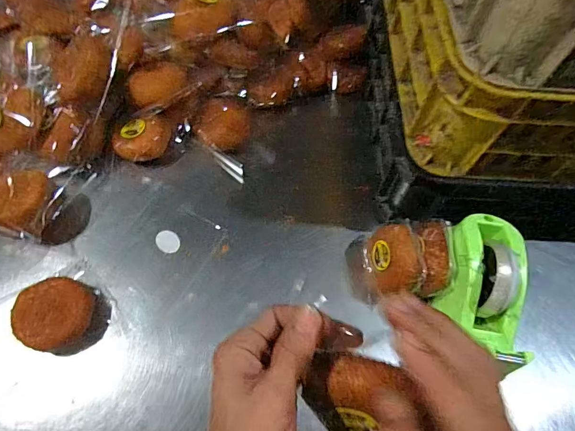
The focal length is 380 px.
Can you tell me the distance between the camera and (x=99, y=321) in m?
0.473

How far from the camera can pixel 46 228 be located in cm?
51.1

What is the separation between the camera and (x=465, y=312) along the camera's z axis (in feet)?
1.462

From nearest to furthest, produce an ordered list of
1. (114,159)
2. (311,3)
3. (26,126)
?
(26,126) < (114,159) < (311,3)

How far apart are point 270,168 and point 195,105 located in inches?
6.26

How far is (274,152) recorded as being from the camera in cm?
63.7

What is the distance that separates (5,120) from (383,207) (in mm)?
549

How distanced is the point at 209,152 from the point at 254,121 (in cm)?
9.5

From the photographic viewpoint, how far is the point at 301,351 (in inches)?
8.78

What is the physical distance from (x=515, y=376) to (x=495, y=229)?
20.2 cm

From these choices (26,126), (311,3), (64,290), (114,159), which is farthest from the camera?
(311,3)

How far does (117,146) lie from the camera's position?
0.566 meters

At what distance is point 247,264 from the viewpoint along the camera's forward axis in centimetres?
53.6

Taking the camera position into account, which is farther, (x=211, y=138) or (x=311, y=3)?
(x=311, y=3)

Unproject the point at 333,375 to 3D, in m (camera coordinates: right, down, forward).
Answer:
(0.029, 0.102, 0.243)

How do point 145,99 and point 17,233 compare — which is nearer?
point 17,233

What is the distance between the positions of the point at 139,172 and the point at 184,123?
10.7 cm

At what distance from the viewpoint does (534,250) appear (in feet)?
1.917

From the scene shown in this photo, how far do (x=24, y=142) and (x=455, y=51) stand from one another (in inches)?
21.23

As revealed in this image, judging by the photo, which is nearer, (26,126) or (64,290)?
(64,290)

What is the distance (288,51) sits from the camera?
65.7cm

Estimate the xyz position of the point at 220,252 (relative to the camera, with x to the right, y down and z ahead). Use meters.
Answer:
(-0.097, 0.053, 0.536)

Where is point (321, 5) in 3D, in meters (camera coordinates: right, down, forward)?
(0.056, -0.368, 0.686)
